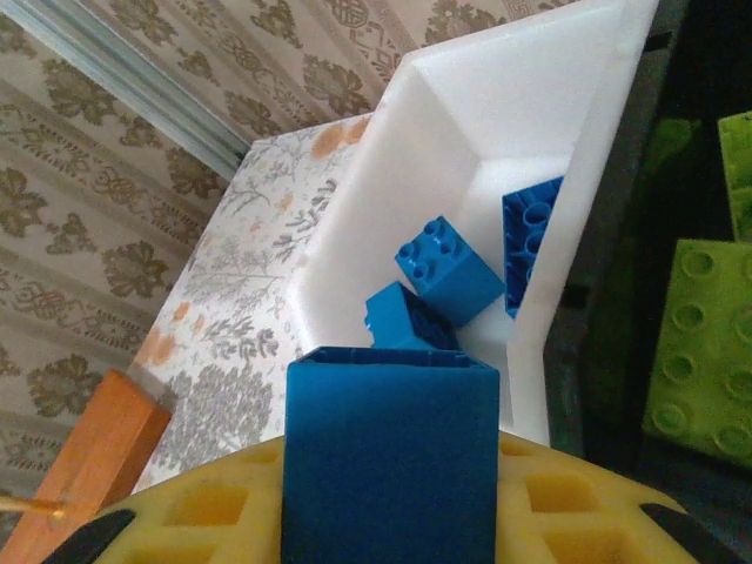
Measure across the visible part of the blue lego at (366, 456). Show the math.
Real span ≈ 3.0 cm
Edge pixels: (285, 454), (496, 460)
Span in the image = √((496 − 285)² + (460 − 454)²) = 211 px
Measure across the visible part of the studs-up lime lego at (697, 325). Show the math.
Real span ≈ 6.3 cm
Edge pixels: (697, 241), (697, 449)
Span in the image = 449 − 241 = 208 px
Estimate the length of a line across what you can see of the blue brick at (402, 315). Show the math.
Real span ≈ 3.6 cm
Edge pixels: (366, 315), (442, 316)
Span in the image = √((442 − 366)² + (316 − 315)²) = 76 px
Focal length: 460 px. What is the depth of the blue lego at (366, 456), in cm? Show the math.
Depth = focal length × real span ÷ span in the image = 460 × 3.0 ÷ 211 = 6.5 cm
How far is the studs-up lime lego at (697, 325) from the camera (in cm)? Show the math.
Depth = focal length × real span ÷ span in the image = 460 × 6.3 ÷ 208 = 13.9 cm
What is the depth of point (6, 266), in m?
0.440
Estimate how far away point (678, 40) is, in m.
0.141
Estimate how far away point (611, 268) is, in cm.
12.5
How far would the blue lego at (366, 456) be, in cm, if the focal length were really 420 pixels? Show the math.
Depth = focal length × real span ÷ span in the image = 420 × 3.0 ÷ 211 = 6.0 cm
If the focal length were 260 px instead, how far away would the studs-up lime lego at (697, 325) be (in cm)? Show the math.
Depth = focal length × real span ÷ span in the image = 260 × 6.3 ÷ 208 = 7.9 cm
